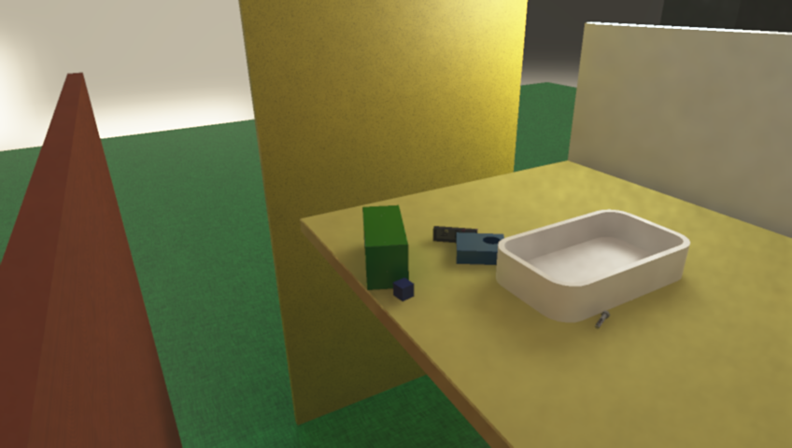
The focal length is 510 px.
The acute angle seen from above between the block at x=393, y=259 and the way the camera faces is 4 degrees.
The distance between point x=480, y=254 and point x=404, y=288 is 15.8cm.
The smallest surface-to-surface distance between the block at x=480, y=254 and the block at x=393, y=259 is 8.3cm.
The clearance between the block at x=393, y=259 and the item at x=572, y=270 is 13.4cm.
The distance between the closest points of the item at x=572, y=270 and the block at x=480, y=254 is 0.8cm.
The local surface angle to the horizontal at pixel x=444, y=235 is 90 degrees.
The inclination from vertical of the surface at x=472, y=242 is 90 degrees.
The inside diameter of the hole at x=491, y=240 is 2.9cm.
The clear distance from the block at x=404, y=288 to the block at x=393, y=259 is 0.6cm.
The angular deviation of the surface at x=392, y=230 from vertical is 90 degrees.
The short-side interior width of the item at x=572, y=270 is 14.1cm.
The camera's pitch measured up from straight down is 65 degrees.
